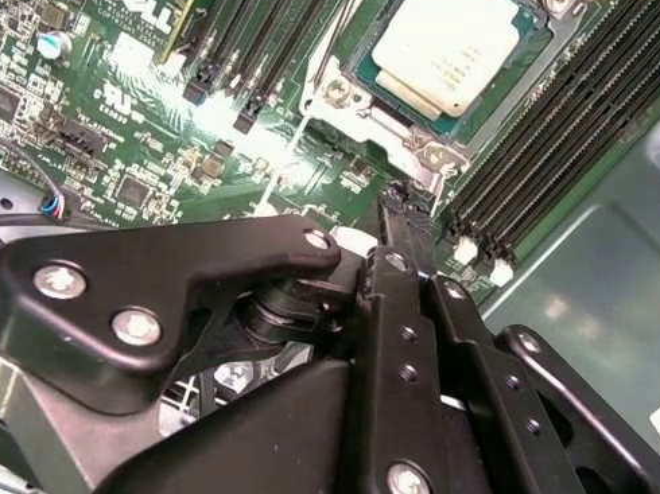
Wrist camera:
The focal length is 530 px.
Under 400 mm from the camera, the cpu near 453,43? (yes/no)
yes
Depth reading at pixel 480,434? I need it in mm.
Roughly 87 mm from the viewpoint.
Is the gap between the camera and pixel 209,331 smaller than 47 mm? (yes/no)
no
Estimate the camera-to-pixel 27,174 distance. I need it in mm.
231 mm, roughly.
